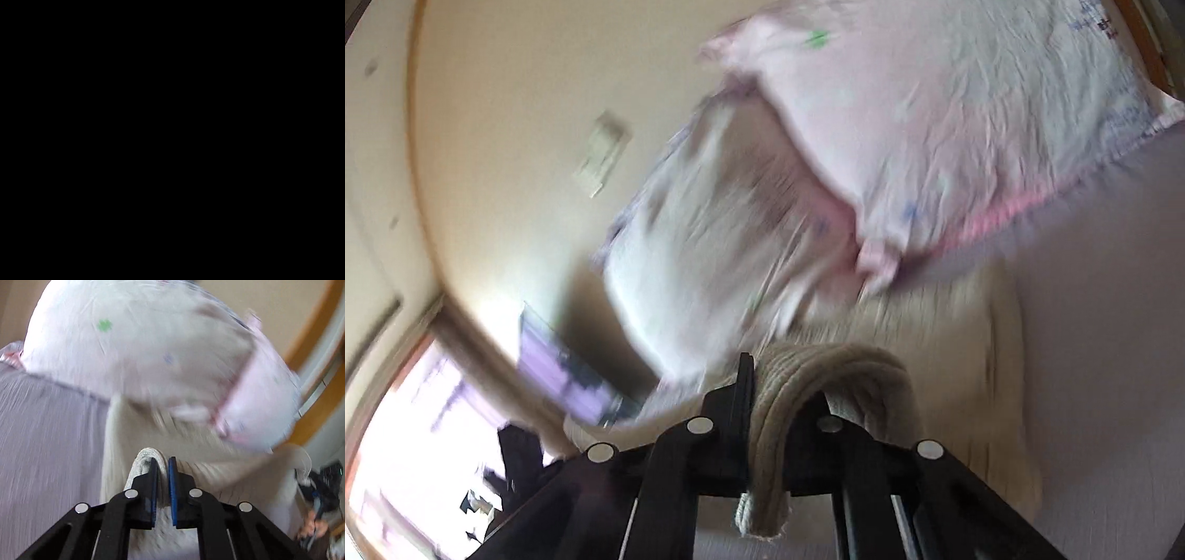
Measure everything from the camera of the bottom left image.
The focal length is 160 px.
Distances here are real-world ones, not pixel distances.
Q: Can you measure the point at 40,329 to the point at 35,478?
A: That's roughly 29.7 centimeters.
Q: How long would a straight line from the point at 186,414 to the point at 119,302 be?
A: The distance is about 30.8 centimeters.
Q: In this image, which is closer: the point at 188,421 or the point at 40,329?
A: That would be the point at 40,329.
Q: Can you estimate how far the point at 188,421 is from the point at 132,508?
A: I get 36.6 centimeters.
Q: The point at 71,350 — depth?
A: 24.7 centimeters.
Q: whether the point at 119,302 is farther from the viewer than the point at 35,478
Write 1 for yes and 0 for no.
A: 1
Q: What distance is the point at 132,508 from the camera at?
A: That's 6.8 centimeters.
Q: does the point at 186,414 sit further than 25 centimeters away from the lens
Write 1 for yes and 0 for no.
A: 1
